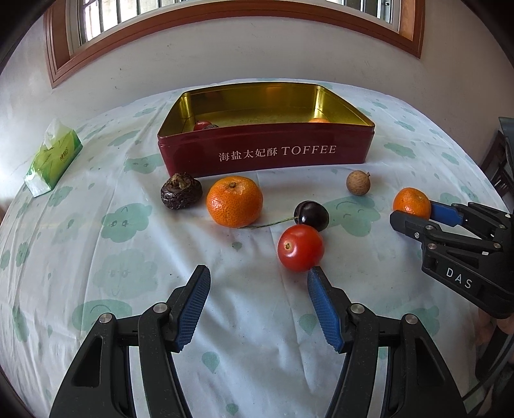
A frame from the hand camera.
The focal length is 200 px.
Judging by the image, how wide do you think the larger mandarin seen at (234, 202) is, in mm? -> 43 mm, roughly.
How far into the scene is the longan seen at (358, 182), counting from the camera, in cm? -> It's about 16.5 cm away.
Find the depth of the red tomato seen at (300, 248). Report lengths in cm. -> I'd say 11.5 cm.
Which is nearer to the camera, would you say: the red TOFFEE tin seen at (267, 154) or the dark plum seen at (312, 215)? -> The dark plum is nearer the lens.
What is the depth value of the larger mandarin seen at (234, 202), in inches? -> That's 5.4 in.
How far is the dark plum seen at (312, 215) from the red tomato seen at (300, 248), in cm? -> About 3.2 cm.
